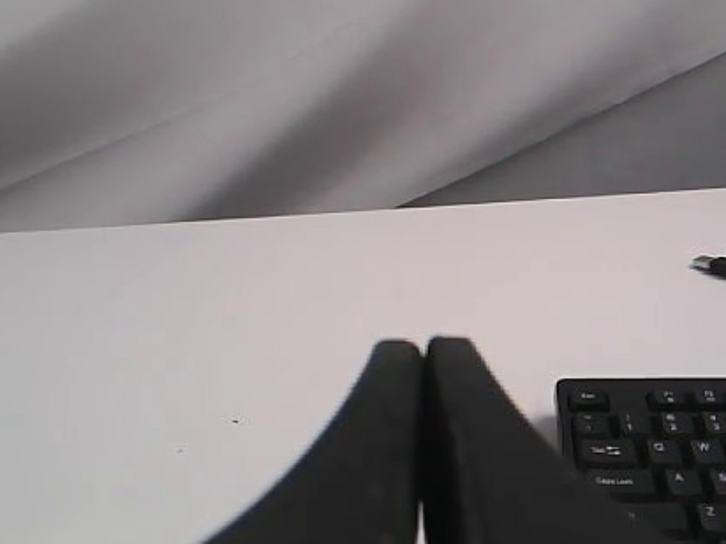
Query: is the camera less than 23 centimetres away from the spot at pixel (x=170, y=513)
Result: no
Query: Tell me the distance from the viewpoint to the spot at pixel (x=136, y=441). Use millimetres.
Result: around 463 millimetres
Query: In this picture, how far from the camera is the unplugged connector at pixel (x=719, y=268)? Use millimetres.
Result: around 534 millimetres
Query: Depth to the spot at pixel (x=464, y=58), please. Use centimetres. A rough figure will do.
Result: around 74 centimetres
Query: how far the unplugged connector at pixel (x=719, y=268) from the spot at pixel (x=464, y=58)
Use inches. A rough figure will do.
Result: around 12 inches
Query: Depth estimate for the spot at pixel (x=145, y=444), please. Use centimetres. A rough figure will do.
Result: around 46 centimetres
